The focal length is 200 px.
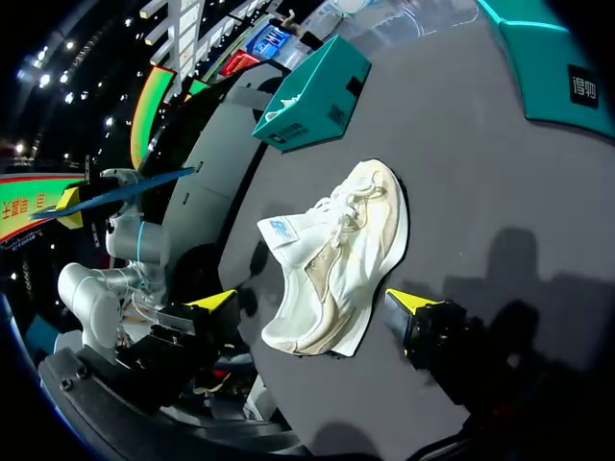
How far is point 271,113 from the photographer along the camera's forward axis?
0.616m

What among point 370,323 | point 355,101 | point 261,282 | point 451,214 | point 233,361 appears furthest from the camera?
point 233,361

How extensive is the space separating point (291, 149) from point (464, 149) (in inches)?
22.94

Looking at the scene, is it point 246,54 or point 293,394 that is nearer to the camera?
point 293,394

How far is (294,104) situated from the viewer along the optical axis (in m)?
0.387

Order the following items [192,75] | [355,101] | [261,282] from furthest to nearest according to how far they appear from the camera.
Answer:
[192,75], [261,282], [355,101]

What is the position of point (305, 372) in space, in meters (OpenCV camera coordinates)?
(-0.008, 0.267, 0.290)

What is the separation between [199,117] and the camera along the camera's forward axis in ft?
6.737

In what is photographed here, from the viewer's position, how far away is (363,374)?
0.693ft

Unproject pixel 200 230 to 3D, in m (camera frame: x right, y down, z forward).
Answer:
(-1.382, 0.114, 2.319)

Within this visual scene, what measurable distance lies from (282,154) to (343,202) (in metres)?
0.580

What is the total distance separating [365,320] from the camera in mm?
239

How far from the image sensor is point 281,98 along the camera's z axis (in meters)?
0.697

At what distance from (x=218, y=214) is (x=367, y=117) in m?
2.382

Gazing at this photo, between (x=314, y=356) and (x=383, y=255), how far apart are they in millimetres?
212

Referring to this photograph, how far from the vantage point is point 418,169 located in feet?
0.858

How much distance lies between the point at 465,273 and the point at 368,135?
31.6 cm

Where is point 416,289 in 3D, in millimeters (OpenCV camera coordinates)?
(128, 81, 210)

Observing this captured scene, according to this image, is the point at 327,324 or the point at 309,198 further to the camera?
the point at 309,198

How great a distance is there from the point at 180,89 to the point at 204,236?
5520mm

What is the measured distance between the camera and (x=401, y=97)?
0.331 m

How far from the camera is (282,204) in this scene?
588 millimetres

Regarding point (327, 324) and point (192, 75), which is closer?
point (327, 324)
